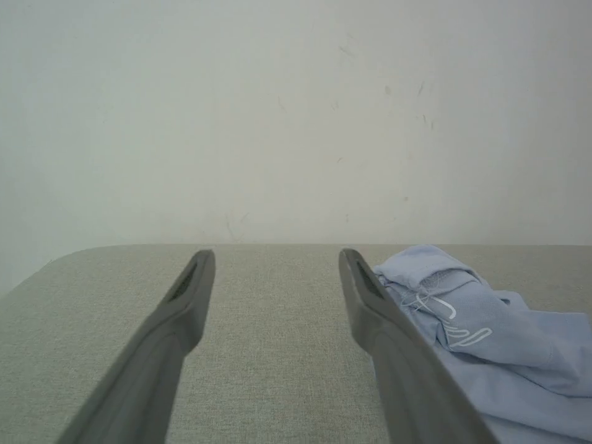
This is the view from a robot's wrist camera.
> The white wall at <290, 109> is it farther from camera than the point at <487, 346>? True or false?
true
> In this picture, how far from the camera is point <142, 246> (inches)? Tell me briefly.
Point <142, 246> lies at roughly 20 inches from the camera.
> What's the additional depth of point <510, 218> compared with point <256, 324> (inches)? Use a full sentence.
The additional distance from the camera to point <510, 218>, beyond point <256, 324>, is 15 inches.
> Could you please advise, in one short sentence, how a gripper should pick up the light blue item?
Gently pinch a raised fold of the fabric and lift slowly, taking care not to snag the white cord.
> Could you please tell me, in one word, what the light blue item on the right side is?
Garment
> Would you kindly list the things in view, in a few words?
Blue garment with white drawstring, greyish-beige surface, pale wall, two gripper fingers
